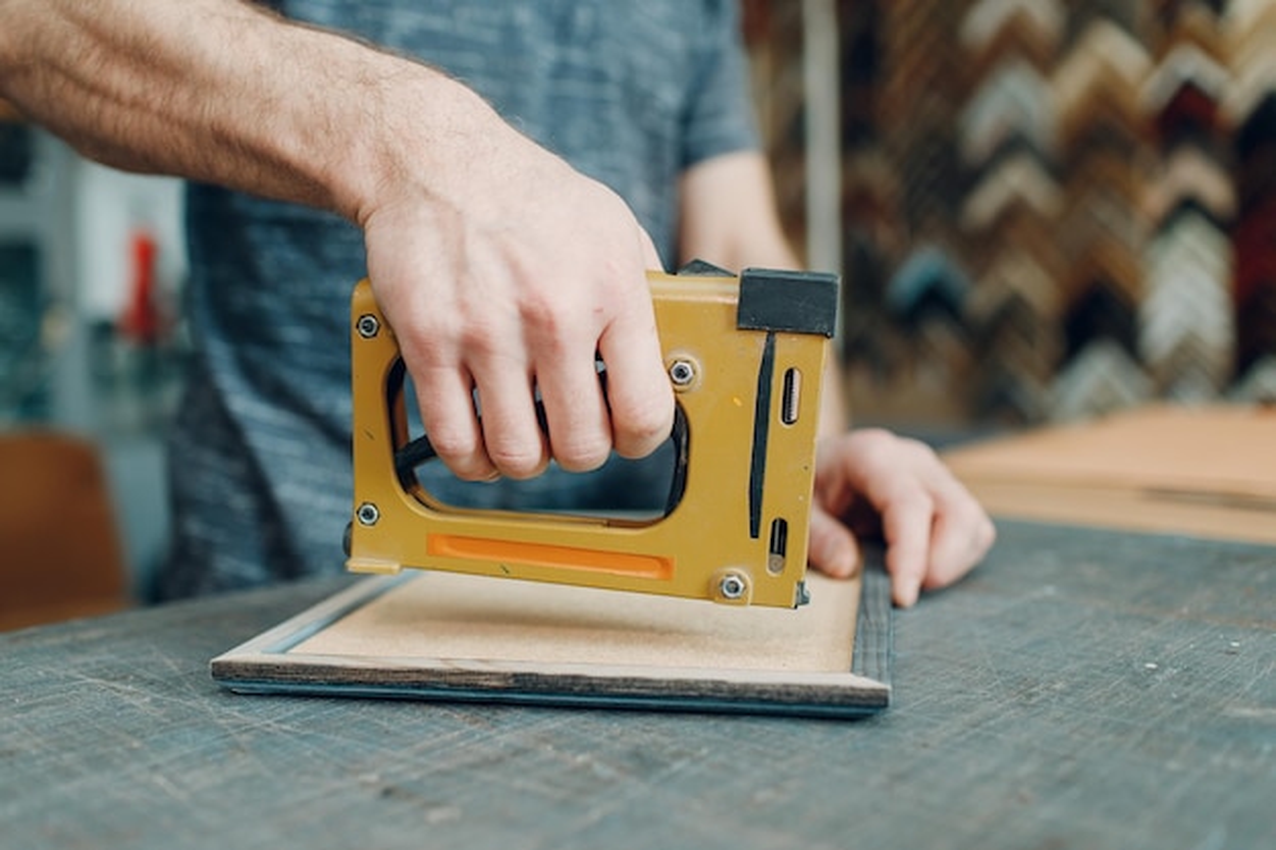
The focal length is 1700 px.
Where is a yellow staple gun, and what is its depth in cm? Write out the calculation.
Pixel: (714, 455)
Edges: (355, 516), (816, 418)
Size in the image = sqrt((816 - 355)**2 + (516 - 418)**2) = 471 px
Real size ~ 16.4 cm
Distance = focal length * real size / size in the image = 1700 * 16.4 / 471 = 59.2 cm
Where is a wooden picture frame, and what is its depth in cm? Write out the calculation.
Pixel: (577, 647)
Edges: (217, 659), (889, 653)
Size in the image = sqrt((889 - 217)**2 + (659 - 653)**2) = 672 px
Real size ~ 23.2 cm
Distance = focal length * real size / size in the image = 1700 * 23.2 / 672 = 58.7 cm
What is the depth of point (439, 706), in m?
0.554
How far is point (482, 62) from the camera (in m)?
0.872
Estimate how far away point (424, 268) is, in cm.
55.4
